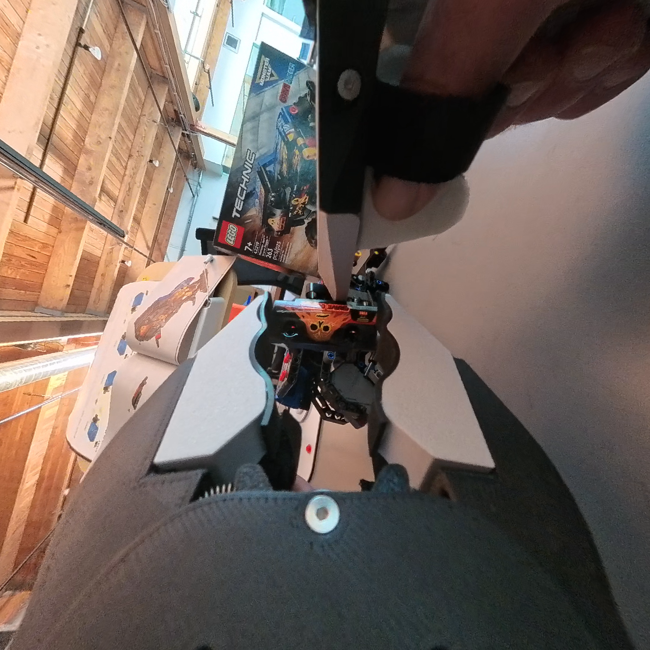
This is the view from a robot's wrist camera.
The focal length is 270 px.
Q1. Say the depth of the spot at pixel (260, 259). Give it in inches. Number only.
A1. 15.3

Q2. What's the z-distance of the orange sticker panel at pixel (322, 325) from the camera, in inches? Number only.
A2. 5.5

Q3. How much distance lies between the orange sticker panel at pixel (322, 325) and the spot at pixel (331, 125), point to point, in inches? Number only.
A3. 3.3

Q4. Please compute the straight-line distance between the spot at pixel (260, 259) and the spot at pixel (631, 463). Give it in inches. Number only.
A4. 15.0

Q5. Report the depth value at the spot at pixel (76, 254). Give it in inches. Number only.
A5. 149.5

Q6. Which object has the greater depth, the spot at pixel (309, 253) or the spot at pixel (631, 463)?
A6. spot at pixel (309, 253)

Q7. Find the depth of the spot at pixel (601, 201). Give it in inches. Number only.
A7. 4.6

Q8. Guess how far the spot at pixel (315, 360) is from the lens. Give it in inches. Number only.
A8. 8.6

